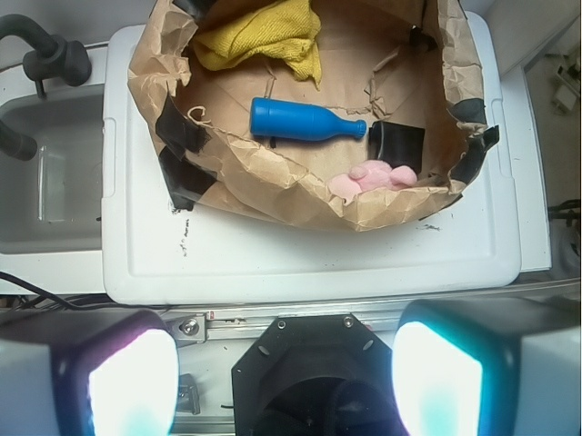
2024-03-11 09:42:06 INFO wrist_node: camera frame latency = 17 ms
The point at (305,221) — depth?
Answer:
20.2 centimetres or so.
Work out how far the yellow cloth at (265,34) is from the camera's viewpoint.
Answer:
Close to 26.7 centimetres.
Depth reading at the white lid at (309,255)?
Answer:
The depth is 29.3 centimetres.
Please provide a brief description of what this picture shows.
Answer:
The picture shows an open, taped brown paper container on a white plastic surface, holding a yellow cloth, a blue bottle, a black item and a pink soft-looking object, with parts of a gripper visible at the bottom.
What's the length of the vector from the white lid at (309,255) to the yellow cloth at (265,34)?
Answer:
Looks like 21.0 centimetres.
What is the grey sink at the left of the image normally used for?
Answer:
It is normally used for washing items or hands with water.
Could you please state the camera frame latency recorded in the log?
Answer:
The recorded camera frame latency is 17 ms.
